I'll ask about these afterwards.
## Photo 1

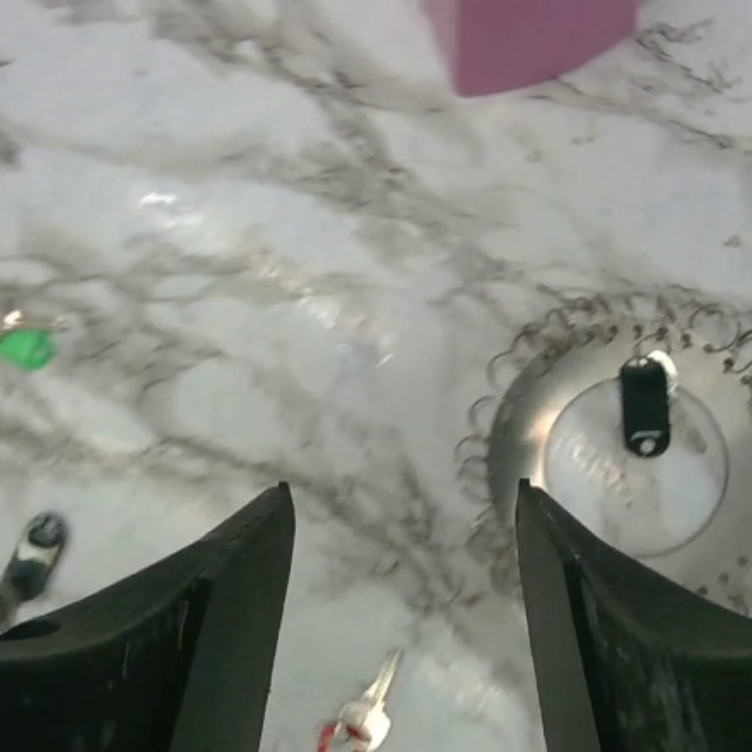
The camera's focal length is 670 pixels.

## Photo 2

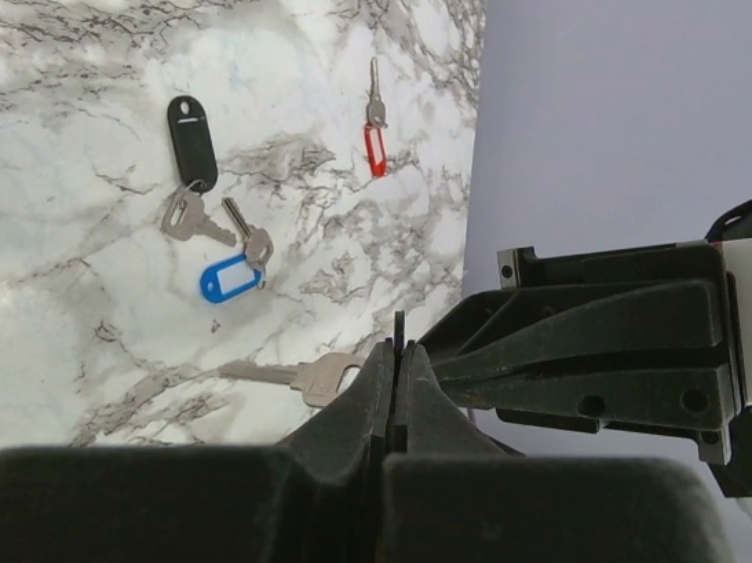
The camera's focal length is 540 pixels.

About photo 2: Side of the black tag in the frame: left.
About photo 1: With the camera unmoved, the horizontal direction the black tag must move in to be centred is left.
